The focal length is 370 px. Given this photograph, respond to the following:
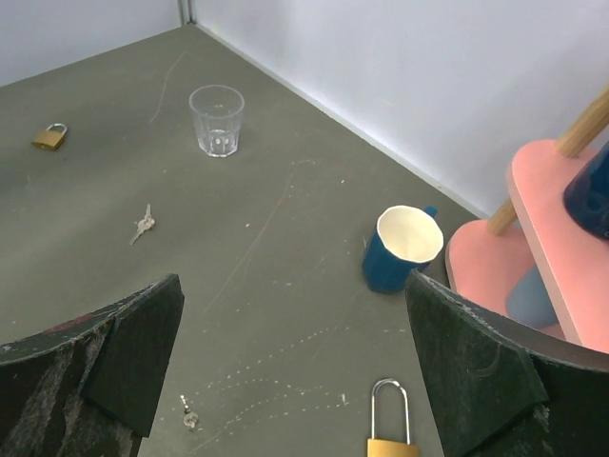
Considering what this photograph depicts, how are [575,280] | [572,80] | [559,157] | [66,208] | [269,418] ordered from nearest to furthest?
[575,280] → [269,418] → [559,157] → [572,80] → [66,208]

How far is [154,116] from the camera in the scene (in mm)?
670

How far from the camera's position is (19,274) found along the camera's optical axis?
0.468 metres

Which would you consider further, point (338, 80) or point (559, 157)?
point (338, 80)

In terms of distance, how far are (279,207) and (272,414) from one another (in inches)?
11.81

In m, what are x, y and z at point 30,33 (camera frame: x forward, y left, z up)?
(0.691, 0.512, 0.370)

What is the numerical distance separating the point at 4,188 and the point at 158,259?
0.262 metres

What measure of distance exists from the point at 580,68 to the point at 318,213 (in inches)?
15.54

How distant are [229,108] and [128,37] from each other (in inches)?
16.60

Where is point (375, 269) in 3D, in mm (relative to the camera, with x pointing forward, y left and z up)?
(478, -91, -49)

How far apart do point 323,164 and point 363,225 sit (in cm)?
14.1

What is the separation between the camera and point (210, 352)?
44.8 centimetres

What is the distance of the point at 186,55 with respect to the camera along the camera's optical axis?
0.794 m

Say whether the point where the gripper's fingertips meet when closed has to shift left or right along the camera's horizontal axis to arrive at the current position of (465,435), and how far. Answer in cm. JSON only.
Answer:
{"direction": "right", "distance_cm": 4.6}

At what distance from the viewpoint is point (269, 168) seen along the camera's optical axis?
25.05 inches

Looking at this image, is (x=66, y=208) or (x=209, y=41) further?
(x=209, y=41)

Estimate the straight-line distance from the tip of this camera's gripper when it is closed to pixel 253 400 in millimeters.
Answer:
329

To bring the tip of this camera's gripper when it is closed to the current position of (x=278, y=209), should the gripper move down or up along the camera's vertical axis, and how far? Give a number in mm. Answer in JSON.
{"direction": "up", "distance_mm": 54}

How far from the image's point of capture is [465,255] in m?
0.552

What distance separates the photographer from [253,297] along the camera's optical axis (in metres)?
0.497

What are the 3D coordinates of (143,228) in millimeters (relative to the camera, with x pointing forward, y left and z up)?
(531, 230, 4)

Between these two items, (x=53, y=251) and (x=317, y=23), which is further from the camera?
(x=317, y=23)

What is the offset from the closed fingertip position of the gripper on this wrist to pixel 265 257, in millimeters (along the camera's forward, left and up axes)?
(385, 53, -17)

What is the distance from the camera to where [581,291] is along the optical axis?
33.5 centimetres

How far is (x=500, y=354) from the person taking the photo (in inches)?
3.22

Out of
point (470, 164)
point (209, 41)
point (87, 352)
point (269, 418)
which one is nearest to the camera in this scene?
point (87, 352)

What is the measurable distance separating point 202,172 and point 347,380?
1.269 feet
